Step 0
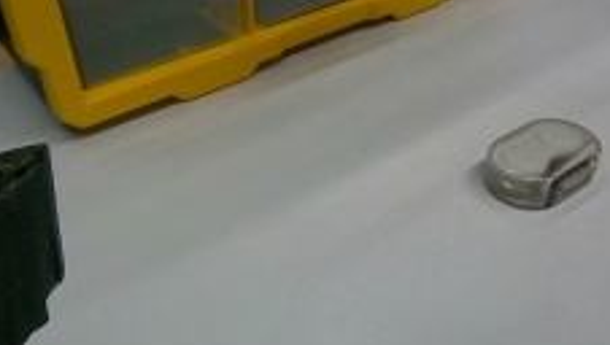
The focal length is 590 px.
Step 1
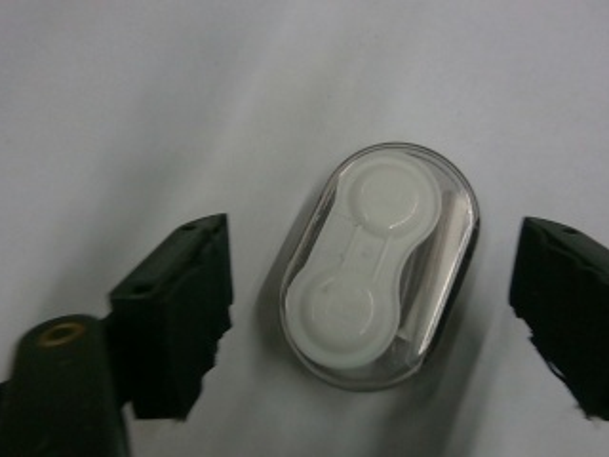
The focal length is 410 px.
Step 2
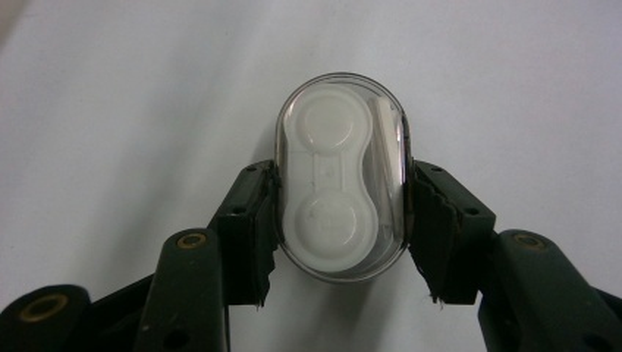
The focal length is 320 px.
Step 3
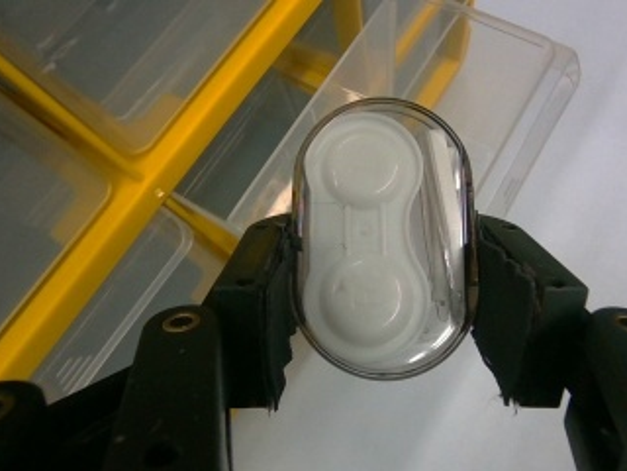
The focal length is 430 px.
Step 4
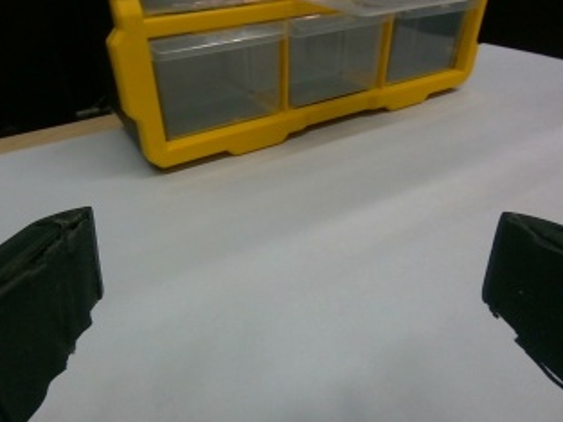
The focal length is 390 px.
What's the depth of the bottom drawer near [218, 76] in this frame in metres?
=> 0.32 meters
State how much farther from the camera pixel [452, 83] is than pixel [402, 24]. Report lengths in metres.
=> 0.07 meters
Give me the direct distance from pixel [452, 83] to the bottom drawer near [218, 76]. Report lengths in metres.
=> 0.30 meters
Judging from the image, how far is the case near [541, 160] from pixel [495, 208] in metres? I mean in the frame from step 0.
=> 0.03 meters
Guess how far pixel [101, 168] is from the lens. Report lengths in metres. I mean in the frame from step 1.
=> 0.13 meters
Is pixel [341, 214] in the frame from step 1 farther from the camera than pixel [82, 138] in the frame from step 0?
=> no
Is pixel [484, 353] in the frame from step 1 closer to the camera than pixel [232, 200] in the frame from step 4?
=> yes
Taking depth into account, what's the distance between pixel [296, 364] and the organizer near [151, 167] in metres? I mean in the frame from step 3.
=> 0.22 meters
